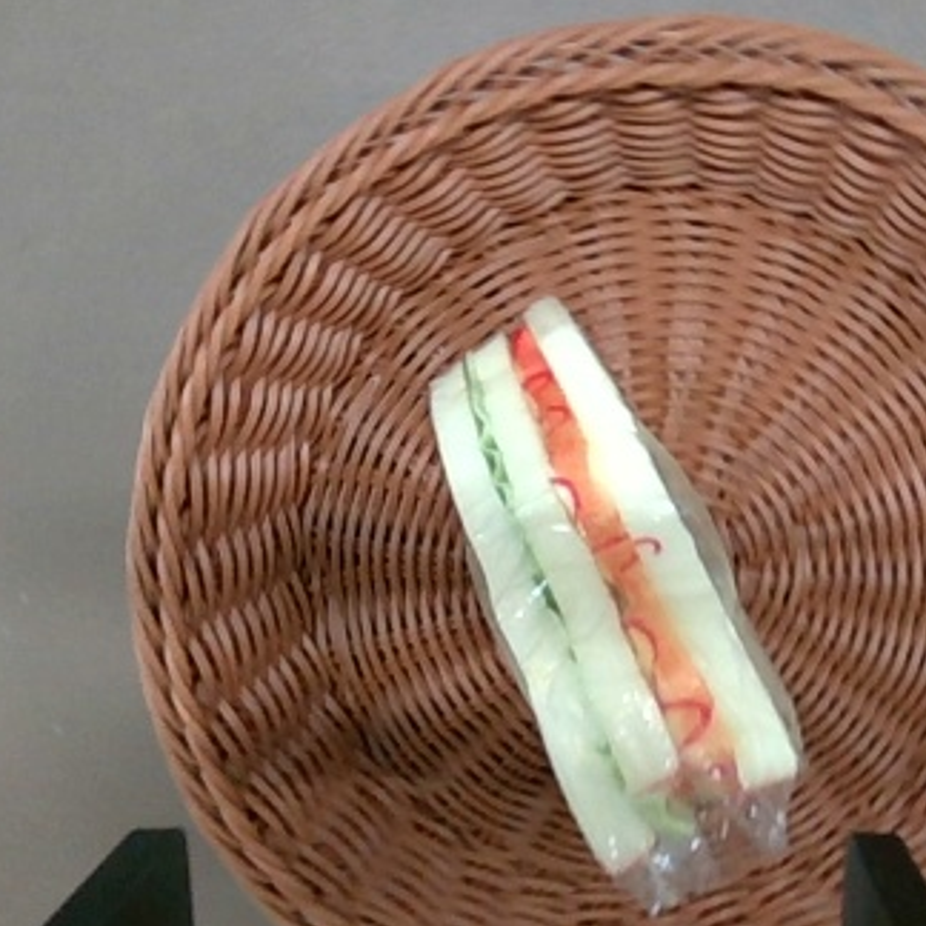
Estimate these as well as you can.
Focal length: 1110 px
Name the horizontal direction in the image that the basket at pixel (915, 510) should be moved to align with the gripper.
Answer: left
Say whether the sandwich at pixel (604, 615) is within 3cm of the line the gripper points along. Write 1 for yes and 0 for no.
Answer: 1
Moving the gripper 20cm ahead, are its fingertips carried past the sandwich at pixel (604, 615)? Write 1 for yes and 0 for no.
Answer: 1
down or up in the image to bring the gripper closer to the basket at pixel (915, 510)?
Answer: up
